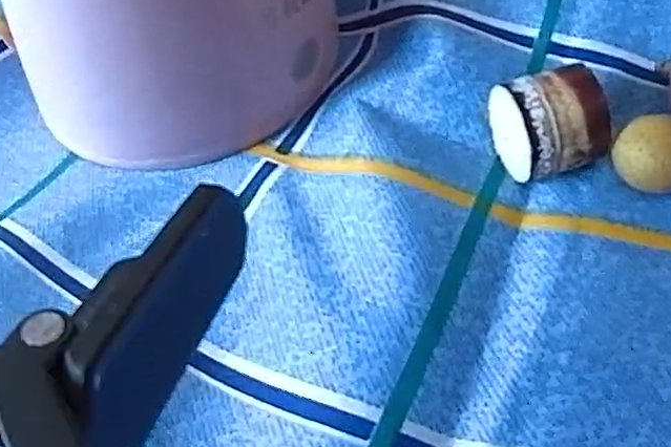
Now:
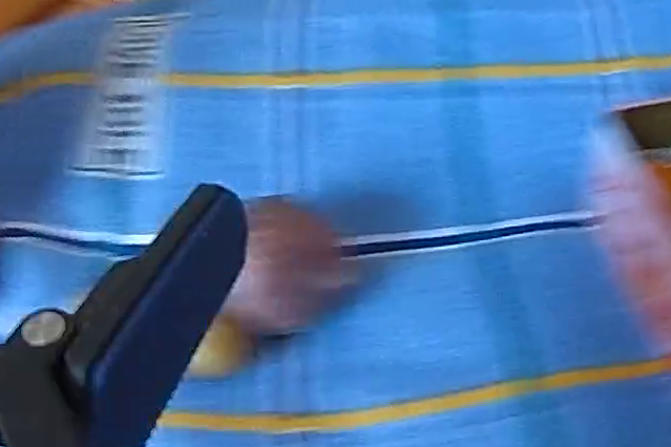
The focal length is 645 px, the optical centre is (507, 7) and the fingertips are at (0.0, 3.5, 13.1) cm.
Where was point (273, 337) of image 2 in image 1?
out of view
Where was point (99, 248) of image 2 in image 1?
[531, 43]
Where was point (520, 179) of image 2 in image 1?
out of view
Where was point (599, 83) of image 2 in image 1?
out of view
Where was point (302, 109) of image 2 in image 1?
out of view
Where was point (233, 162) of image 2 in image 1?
out of view
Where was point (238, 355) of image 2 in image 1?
out of view
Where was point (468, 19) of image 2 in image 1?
out of view
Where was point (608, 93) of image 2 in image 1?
out of view
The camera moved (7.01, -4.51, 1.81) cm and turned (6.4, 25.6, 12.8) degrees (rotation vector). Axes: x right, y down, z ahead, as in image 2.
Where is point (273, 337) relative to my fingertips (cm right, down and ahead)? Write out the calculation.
Match in image 1: out of view, so can't triangulate
Depth by eye: about 19.4 cm
Right of the camera: about -8.2 cm
Down from the camera: about 11.6 cm
From the fingertips = (right, down, depth) - fingertips = (-8.2, 11.6, 19.4) - (0.0, 3.5, 13.1) = (-8.2, 8.1, 6.3) cm
Is that point where the fingertips would close? no
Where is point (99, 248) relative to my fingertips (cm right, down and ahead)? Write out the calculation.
Match in image 1: (531, 43)
Lens distortion: too large to triangulate
Depth by eye: about 20.8 cm
Right of the camera: about -16.5 cm
Down from the camera: about 9.7 cm
From the fingertips = (right, down, depth) - fingertips = (-16.5, 9.7, 20.8) - (0.0, 3.5, 13.1) = (-16.5, 6.2, 7.7) cm
Is that point where the fingertips would close? no
